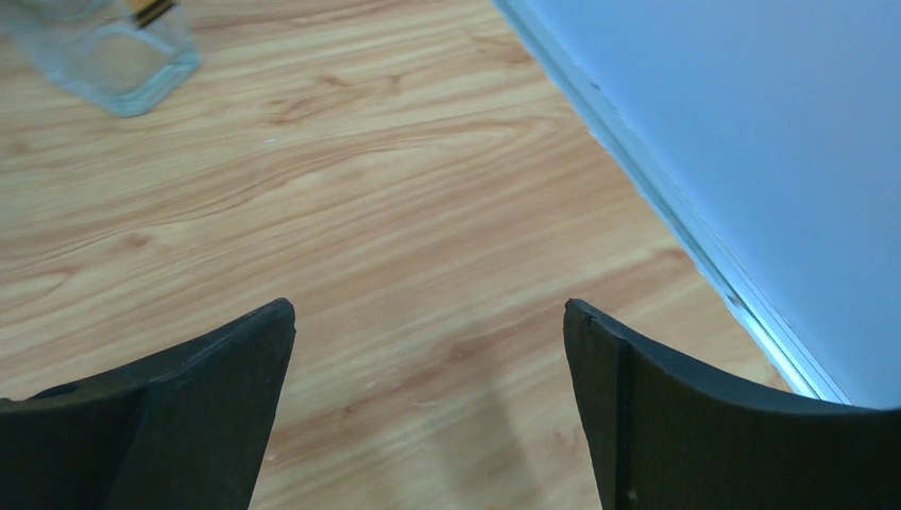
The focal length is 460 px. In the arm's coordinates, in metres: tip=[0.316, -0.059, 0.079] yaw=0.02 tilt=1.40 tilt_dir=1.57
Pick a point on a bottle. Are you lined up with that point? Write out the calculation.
Bottle: at (107, 47)
Spot straight below the gripper: (412, 369)
Offset right in the picture ≈ -0.150 m
Offset up in the picture ≈ 0.127 m
Picture right, in the arm's axes = (cos(yaw), sin(yaw)) = (cos(0.02), sin(0.02)) = (1.000, 0.020)
Picture up, in the arm's axes = (-sin(yaw), cos(yaw)) = (-0.020, 1.000)
Move = offset right · picture right + offset up · picture up = -0.150 · (1.000, 0.020) + 0.127 · (-0.020, 1.000) = (-0.153, 0.124) m
New position = tip + move = (0.316, -0.059) + (-0.153, 0.124) = (0.163, 0.065) m
Distance to move = √((-0.153)² + 0.124²) = 0.197 m
Lined up (within 0.02 m)? 0.197 ≥ 0.02, so no
